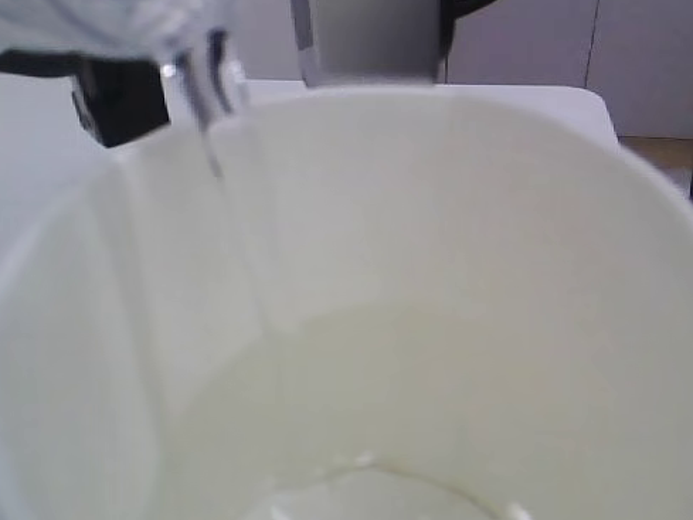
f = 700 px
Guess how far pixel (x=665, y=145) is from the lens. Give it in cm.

Roughly 202.5 cm

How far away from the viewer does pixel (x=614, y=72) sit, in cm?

Roughly 196.4 cm

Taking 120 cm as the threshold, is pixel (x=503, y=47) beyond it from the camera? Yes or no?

Yes

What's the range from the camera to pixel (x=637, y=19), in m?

Roughly 1.877 m

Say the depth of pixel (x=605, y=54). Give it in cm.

Roughly 194.1 cm

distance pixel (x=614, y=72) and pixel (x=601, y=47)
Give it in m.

Roughly 0.084 m

